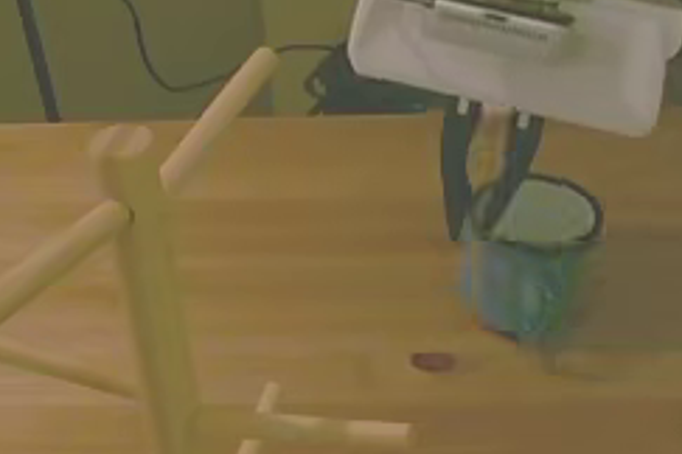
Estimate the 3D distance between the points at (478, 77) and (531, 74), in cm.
3.3
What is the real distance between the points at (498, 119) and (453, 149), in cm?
3.6
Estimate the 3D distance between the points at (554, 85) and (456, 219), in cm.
11.2
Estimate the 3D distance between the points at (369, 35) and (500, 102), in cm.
9.4
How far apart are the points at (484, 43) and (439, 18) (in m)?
0.033
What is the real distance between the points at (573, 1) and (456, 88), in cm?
9.1
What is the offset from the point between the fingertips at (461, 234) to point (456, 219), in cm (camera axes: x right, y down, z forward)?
-0.5, -1.0, -1.3
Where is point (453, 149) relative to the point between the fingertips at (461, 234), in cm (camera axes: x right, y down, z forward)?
-0.7, -5.5, -2.5
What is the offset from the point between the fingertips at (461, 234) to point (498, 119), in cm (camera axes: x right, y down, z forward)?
2.0, -7.4, -4.0
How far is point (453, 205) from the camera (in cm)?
72.0
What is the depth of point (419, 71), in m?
0.695
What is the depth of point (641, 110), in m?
0.659
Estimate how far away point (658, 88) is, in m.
0.654
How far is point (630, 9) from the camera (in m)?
0.648
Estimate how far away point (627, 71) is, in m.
0.656
